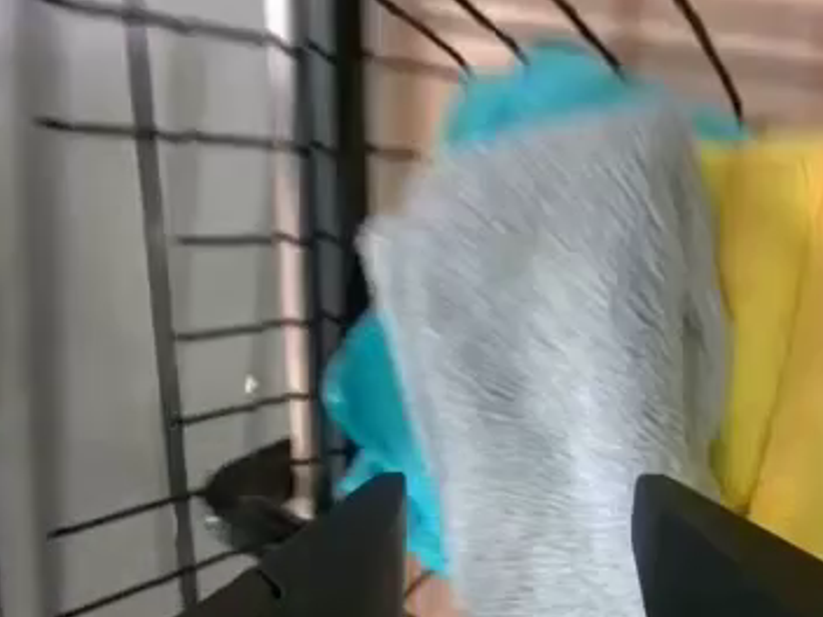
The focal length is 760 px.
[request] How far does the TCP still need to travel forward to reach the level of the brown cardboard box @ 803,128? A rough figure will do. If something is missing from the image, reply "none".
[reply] none
